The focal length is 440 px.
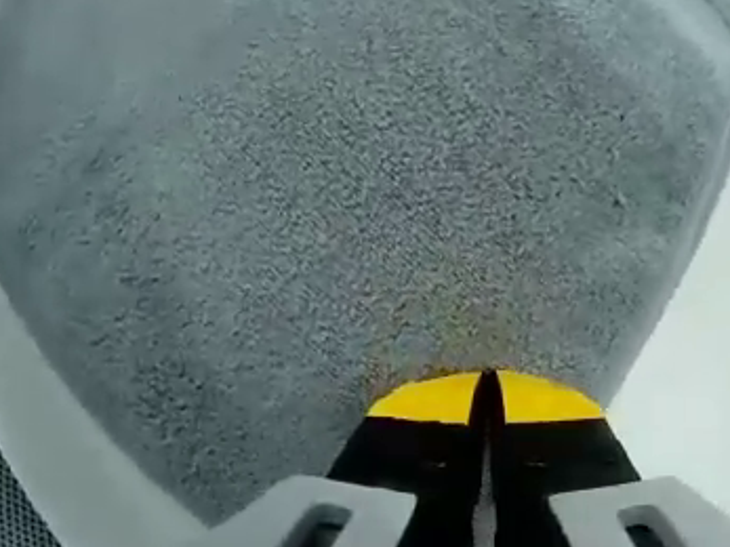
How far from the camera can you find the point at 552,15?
0.403 feet

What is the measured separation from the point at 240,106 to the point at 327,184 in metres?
0.033

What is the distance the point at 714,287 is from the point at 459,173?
0.356 feet

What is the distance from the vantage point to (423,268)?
117 millimetres

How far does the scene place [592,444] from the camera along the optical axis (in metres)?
0.076

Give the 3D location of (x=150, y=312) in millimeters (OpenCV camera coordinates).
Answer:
(-57, 13, 108)

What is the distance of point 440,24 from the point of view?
121 millimetres

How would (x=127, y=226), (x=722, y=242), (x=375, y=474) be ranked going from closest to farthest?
(x=375, y=474) < (x=127, y=226) < (x=722, y=242)

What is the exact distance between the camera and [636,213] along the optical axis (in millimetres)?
123

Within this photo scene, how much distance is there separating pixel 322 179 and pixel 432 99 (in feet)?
0.129

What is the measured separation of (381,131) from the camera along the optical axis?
0.118 meters

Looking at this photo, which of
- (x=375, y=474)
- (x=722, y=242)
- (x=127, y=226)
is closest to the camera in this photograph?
(x=375, y=474)

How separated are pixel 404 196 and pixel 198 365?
0.071m

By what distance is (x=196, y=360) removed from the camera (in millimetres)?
109

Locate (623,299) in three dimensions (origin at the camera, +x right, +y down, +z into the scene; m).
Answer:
(0.079, 0.011, 0.122)

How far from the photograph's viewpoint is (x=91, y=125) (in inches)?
4.19

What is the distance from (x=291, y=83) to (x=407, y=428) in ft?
0.303

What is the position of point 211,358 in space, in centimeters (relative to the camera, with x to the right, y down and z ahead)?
(-4.0, 2.3, 11.0)

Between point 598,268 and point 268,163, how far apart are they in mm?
100

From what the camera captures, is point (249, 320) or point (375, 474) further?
point (249, 320)

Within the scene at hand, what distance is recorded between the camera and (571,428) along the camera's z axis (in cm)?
8.3

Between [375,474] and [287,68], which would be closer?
[375,474]
